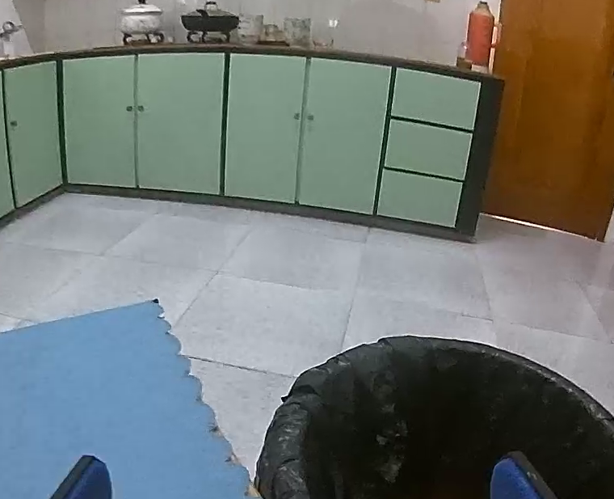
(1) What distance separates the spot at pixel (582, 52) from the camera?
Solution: The distance from the camera to the spot at pixel (582, 52) is 2.19 metres.
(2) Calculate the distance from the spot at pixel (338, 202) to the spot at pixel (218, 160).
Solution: The distance of the spot at pixel (338, 202) from the spot at pixel (218, 160) is about 0.58 metres.
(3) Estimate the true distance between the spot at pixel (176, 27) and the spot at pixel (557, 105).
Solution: The distance from the spot at pixel (176, 27) to the spot at pixel (557, 105) is 2.08 metres.
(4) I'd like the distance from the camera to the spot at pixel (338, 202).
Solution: The camera depth at the spot at pixel (338, 202) is 2.24 metres.
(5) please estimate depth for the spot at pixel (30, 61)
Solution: The depth of the spot at pixel (30, 61) is 1.97 metres.
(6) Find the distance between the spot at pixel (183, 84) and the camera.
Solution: The distance from the camera to the spot at pixel (183, 84) is 2.14 metres.
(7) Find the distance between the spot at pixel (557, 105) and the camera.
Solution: The camera is separated from the spot at pixel (557, 105) by 2.33 metres.
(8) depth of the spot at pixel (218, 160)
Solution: The depth of the spot at pixel (218, 160) is 2.26 metres.
